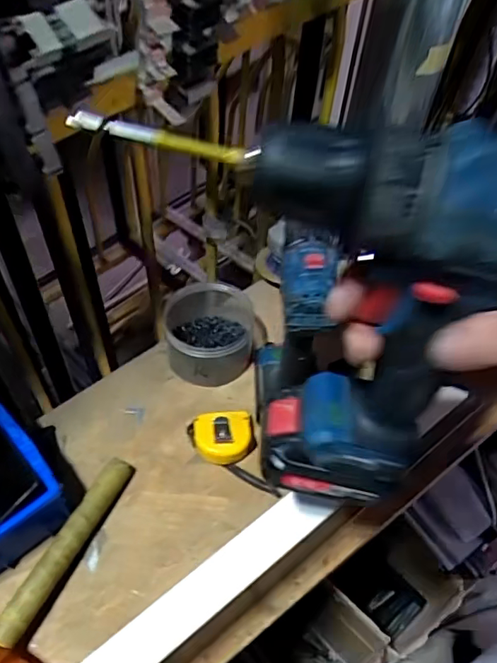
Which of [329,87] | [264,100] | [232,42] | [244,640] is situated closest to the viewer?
[244,640]

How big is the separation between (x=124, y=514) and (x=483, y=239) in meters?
0.472

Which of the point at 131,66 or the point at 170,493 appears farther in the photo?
the point at 131,66

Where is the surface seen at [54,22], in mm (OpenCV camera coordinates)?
(-194, -290, 576)

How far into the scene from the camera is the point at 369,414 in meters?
0.329

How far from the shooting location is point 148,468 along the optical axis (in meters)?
0.609

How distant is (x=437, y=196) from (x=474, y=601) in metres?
1.543

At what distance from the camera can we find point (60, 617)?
1.582 feet

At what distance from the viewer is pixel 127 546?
53.9 cm

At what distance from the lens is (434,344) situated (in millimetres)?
264

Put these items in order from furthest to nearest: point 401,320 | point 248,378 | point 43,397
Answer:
point 43,397
point 248,378
point 401,320

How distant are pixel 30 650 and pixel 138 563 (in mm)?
139

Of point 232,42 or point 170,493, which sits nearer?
point 170,493

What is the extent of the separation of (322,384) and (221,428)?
0.926ft

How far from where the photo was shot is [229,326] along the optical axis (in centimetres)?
73.8

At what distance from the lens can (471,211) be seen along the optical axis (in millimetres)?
230

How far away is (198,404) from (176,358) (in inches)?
2.81

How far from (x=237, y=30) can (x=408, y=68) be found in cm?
23.6

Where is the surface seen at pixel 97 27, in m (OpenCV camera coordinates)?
(-0.154, -0.290, 0.587)

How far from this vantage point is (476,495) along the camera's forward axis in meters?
1.050

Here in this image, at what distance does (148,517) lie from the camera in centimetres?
56.6

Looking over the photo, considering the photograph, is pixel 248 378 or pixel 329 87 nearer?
pixel 248 378

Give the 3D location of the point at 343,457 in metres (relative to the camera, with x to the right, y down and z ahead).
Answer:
(0.058, 0.081, 0.329)
